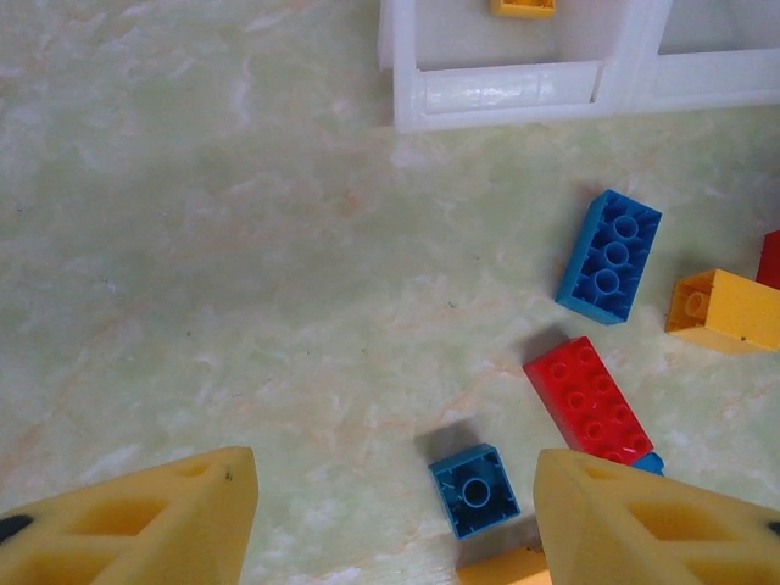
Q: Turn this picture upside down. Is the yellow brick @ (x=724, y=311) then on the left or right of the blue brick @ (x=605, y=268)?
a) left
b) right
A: a
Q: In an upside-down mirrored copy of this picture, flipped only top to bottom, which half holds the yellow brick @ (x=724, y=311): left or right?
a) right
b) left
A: a
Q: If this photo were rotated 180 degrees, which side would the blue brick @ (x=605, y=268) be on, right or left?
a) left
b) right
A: a
